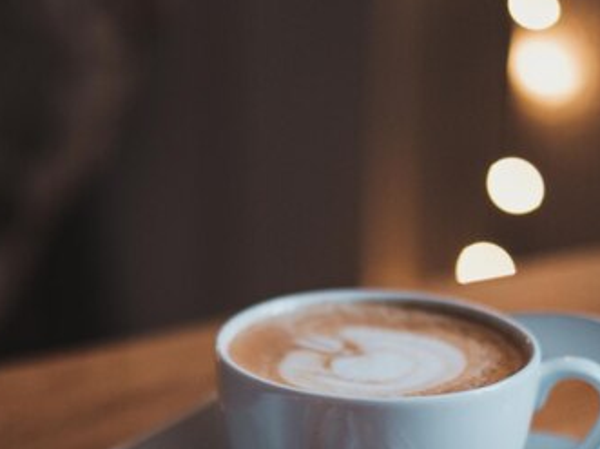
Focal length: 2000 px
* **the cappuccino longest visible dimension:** 96 millimeters
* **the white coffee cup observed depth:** 587 millimeters
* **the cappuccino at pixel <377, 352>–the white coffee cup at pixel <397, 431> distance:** 64 millimeters
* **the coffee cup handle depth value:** 631 millimeters
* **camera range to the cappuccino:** 645 millimeters
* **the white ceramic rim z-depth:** 682 millimeters
